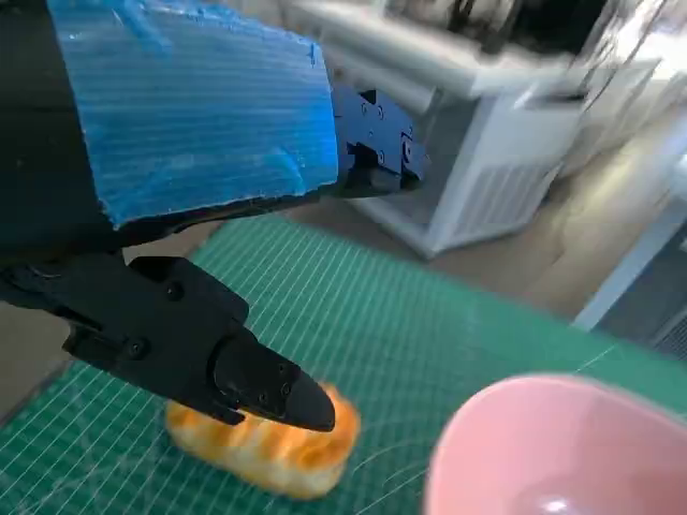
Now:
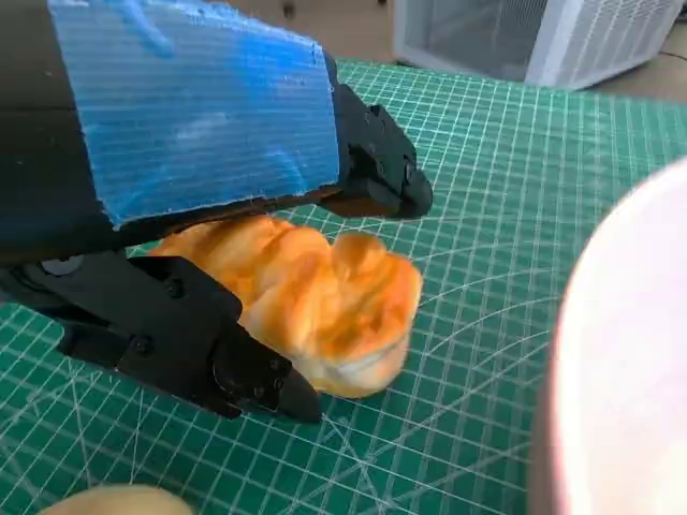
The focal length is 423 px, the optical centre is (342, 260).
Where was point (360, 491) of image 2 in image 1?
out of view
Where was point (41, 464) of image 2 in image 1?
out of view
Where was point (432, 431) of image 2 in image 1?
out of view
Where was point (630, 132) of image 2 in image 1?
[491, 322]
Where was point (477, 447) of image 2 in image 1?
out of view
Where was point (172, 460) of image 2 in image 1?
out of view
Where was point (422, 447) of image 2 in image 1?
out of view
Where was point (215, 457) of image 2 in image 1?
out of view
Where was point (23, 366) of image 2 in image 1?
[47, 457]
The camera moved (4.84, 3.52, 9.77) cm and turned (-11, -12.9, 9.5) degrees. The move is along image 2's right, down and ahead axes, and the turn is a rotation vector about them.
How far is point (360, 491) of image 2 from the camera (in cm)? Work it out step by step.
Match in image 1: out of view, so can't triangulate
Estimated depth ≈ 14.0 cm
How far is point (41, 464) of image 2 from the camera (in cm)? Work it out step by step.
Match in image 1: out of view, so can't triangulate
Estimated depth ≈ 15.3 cm
